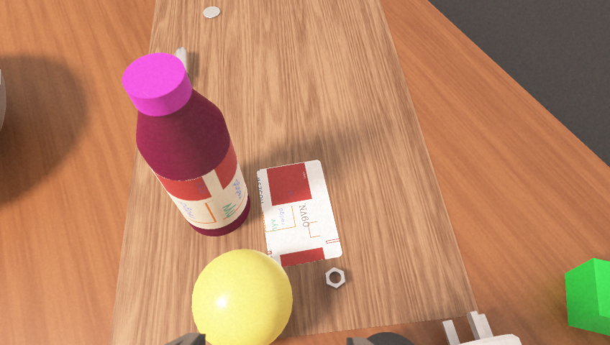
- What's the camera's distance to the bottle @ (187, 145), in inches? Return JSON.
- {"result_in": 8}
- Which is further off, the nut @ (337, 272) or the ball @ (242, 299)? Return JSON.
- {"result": "nut"}
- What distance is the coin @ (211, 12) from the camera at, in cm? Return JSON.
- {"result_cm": 44}
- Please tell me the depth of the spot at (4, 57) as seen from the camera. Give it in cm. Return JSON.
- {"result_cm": 41}
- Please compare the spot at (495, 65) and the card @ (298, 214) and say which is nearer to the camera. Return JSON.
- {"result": "card @ (298, 214)"}
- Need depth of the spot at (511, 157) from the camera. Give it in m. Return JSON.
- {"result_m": 0.33}
